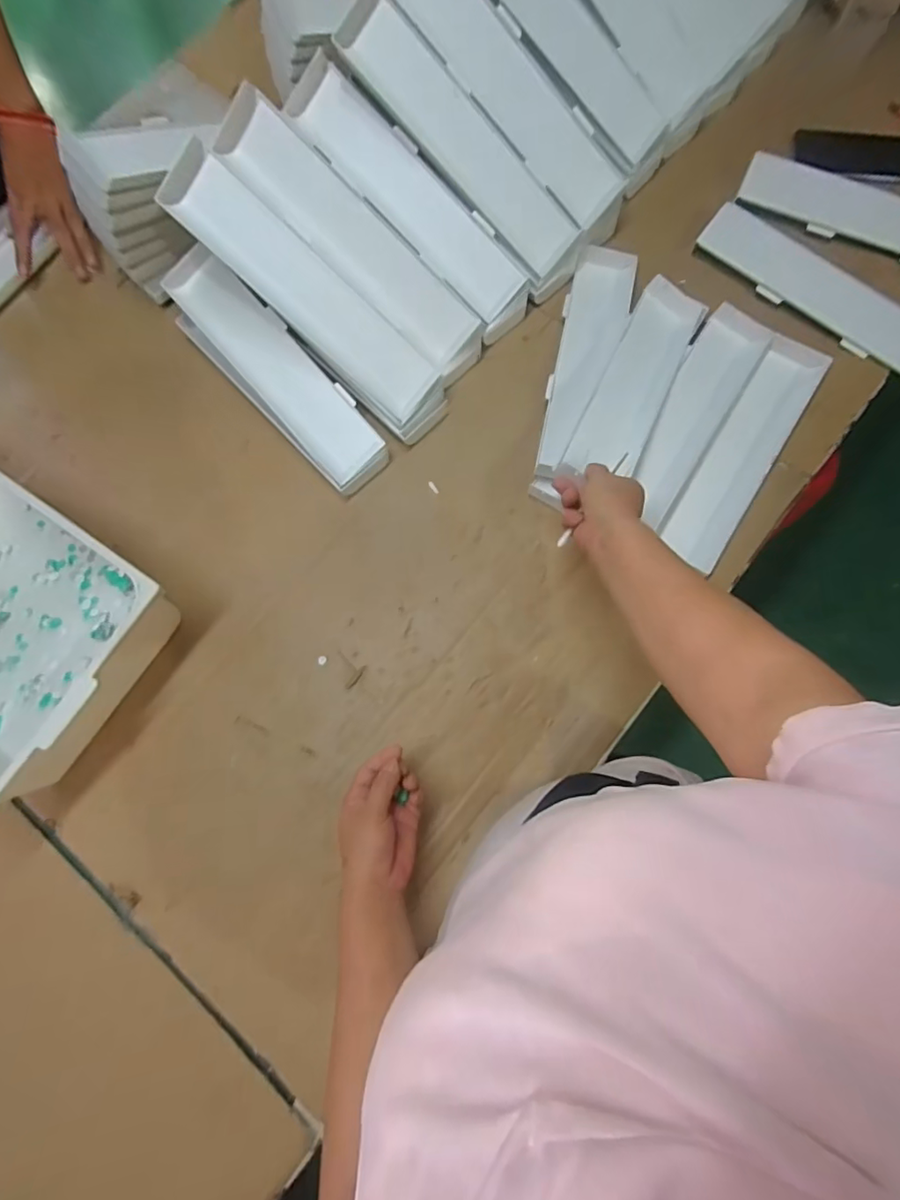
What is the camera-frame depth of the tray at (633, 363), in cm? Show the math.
Edges: (660, 275), (564, 474)
Actual size across the line of sight ≈ 25.8 cm
Apparent size = √((660 - 564)² + (474 - 275)²) = 221 px
Focal length ≈ 540 px
Distance from the camera = focal length × actual size / apparent size = 540 × 25.8 / 221 = 63.0 cm
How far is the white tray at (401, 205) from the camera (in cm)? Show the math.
Edges: (301, 77), (517, 322)
Actual size across the line of sight ≈ 39.5 cm
Apparent size = √((517 - 301)² + (322 - 77)²) = 327 px
Distance from the camera = focal length × actual size / apparent size = 540 × 39.5 / 327 = 65.2 cm
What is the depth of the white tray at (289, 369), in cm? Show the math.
Edges: (172, 268), (376, 475)
Actual size across the line of sight ≈ 35.6 cm
Apparent size = √((376 - 172)² + (475 - 268)²) = 291 px
Distance from the camera = focal length × actual size / apparent size = 540 × 35.6 / 291 = 66.1 cm
